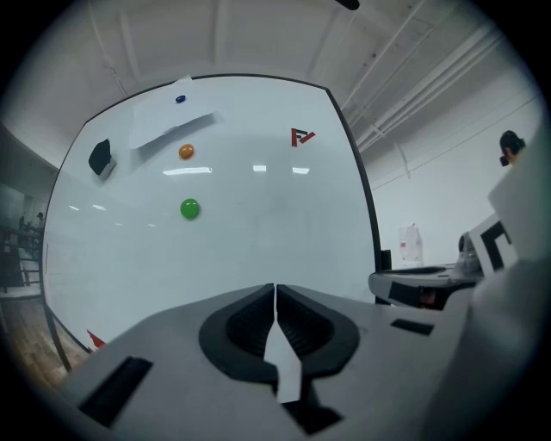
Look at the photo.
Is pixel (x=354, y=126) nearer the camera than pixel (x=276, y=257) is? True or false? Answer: False
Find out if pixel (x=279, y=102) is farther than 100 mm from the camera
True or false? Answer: True
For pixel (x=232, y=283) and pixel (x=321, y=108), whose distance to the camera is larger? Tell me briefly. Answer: Comparing pixel (x=232, y=283) with pixel (x=321, y=108), the object at greater depth is pixel (x=321, y=108).
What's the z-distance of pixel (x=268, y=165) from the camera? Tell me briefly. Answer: Seen from the camera, pixel (x=268, y=165) lies at a depth of 228 mm.
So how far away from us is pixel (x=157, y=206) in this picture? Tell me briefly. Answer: The camera sees pixel (x=157, y=206) at a depth of 180 mm.
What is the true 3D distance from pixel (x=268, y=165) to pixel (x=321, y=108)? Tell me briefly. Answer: The vector from pixel (x=268, y=165) to pixel (x=321, y=108) has a length of 291 mm.
